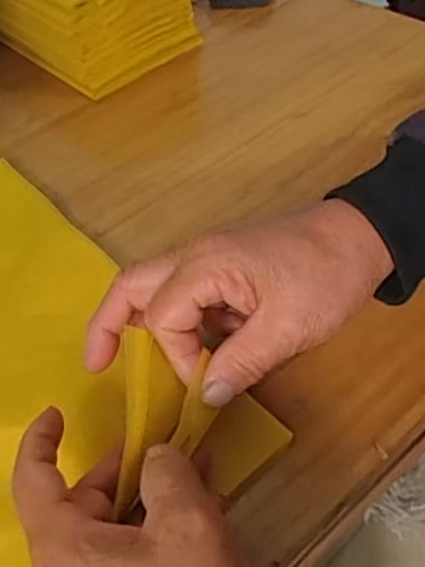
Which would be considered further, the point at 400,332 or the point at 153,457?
the point at 400,332

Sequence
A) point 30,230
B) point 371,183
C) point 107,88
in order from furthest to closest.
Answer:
point 107,88, point 30,230, point 371,183

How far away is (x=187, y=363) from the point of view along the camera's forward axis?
11.39 inches

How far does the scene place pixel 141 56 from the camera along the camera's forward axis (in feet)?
1.71

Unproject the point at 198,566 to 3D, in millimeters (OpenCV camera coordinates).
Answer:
(-5, 85, 206)

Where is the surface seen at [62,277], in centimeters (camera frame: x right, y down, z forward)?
(-9.0, -0.5, 37.7)

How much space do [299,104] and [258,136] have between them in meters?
0.05

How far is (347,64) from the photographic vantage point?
52.3cm

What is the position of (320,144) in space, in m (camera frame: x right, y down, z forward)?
(0.078, -0.103, 0.456)

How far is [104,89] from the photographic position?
516 mm

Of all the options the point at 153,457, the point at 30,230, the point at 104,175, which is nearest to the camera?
the point at 153,457

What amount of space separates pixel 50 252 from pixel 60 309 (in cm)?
4.6

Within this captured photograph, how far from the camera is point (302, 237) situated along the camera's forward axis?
273mm

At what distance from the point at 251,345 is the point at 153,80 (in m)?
0.33

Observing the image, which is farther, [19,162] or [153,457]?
[19,162]

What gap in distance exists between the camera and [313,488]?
29.8 cm

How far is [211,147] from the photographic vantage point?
18.16 inches

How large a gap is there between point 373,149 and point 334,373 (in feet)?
0.62

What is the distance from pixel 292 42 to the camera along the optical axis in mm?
549

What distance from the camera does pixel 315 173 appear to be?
43.5cm

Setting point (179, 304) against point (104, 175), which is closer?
point (179, 304)

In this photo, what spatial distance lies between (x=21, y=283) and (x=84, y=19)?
0.733 feet
